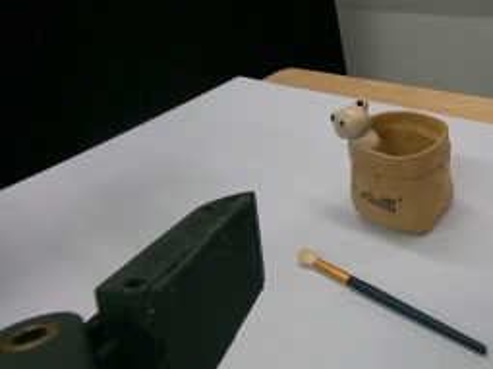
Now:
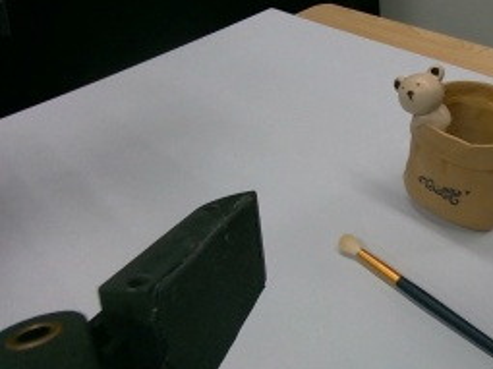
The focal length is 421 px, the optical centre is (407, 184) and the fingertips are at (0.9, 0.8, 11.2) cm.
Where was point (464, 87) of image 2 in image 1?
[391, 117]
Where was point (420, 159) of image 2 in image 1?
[359, 177]
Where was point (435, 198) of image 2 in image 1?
[377, 209]
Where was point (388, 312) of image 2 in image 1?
[341, 306]
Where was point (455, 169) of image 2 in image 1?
[386, 180]
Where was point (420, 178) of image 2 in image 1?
[362, 194]
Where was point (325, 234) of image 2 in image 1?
[286, 252]
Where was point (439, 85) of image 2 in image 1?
[365, 114]
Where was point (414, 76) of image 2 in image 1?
[345, 109]
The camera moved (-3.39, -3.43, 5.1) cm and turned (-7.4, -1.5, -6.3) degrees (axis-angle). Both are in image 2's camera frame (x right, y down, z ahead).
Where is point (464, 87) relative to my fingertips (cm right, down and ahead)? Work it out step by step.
In image 1: (391, 117)
Lens distortion: small
Corrected for the turn = (391, 117) rotated by (7.4, 1.5, 6.3) degrees = (412, 59)
Disparity in x = 412 - 464 = -52 px
Pixels from centre = 412 - 407 = 5 px
Depth = (focal length * move right - pixels from centre * move ahead) / disparity = (421 * (-3.39) - 5 * 5.1) / (-52) = (-1427.19 - 25.5) / (-52) = -1452.69 / (-52) = 27.9 cm
Right of the camera = (x - centre x) * depth / focal length = (464 - 407) * 27.9 / 421 = 3.8 cm
Down from the camera = (y - centre y) * depth / focal length = (87 - 184) * 27.9 / 421 = -6.4 cm
Offset = (right, down, depth) - fingertips = (3.8, -6.4, 27.9) - (0.9, 0.8, 11.2) = (2.9, -7.2, 16.7) cm
Between the fingers? no
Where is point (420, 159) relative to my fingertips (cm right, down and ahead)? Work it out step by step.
In image 1: (359, 177)
Lens distortion: small
Corrected for the turn = (359, 177) rotated by (7.4, 1.5, 6.3) degrees = (374, 118)
Disparity in x = 374 - 420 = -46 px
Pixels from centre = 374 - 407 = -33 px
Depth = (focal length * move right - pixels from centre * move ahead) / disparity = (421 * (-3.39) - (-33) * 5.1) / (-46) = (-1427.19 - (-168.3)) / (-46) = -1258.89 / (-46) = 27.4 cm
Right of the camera = (x - centre x) * depth / focal length = (420 - 407) * 27.4 / 421 = 0.8 cm
Down from the camera = (y - centre y) * depth / focal length = (159 - 184) * 27.4 / 421 = -1.6 cm
Offset = (right, down, depth) - fingertips = (0.8, -1.6, 27.4) - (0.9, 0.8, 11.2) = (-0.1, -2.4, 16.2) cm
Between the fingers? no
